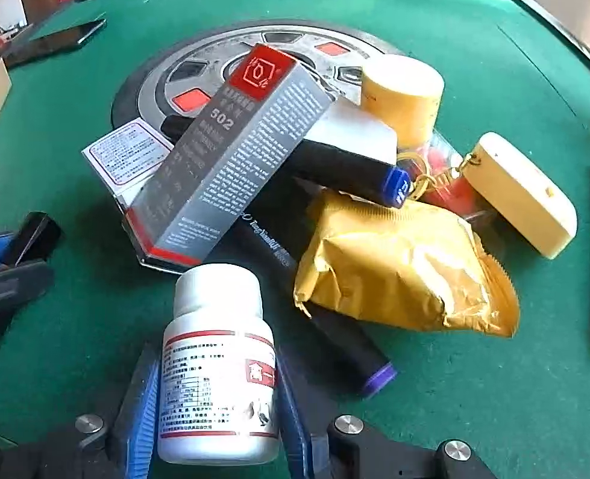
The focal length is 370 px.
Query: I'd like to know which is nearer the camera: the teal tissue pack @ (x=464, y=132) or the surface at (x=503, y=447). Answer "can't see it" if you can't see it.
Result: can't see it
Query: From the viewpoint of this shot, is the yellow packet under 5 cm away? Yes or no? Answer "can't see it" if you can't see it.
Result: No.
Query: From this vantage point, how far off is the surface at (x=131, y=3) (cm)?
Result: Approximately 41.8 cm.
